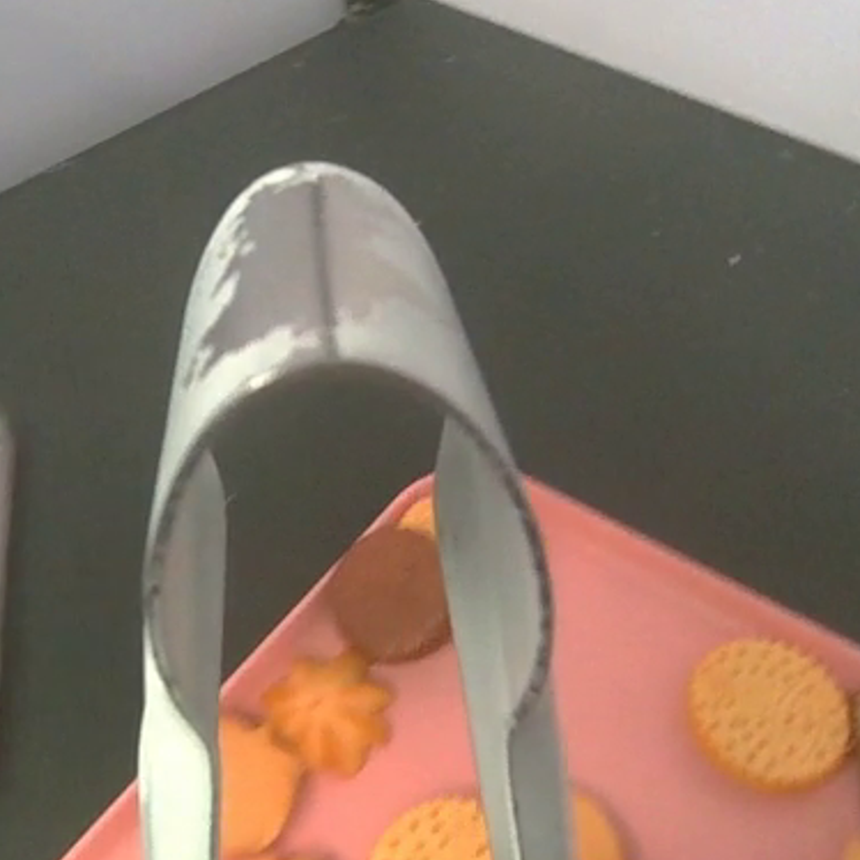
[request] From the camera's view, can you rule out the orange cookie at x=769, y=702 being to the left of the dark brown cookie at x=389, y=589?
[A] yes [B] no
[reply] A
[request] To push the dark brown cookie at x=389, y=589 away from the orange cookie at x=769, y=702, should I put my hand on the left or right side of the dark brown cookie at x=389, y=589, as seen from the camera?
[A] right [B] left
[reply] A
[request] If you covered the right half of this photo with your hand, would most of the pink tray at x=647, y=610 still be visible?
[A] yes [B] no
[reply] B
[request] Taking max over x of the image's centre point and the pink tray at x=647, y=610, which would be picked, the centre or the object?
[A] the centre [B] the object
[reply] B
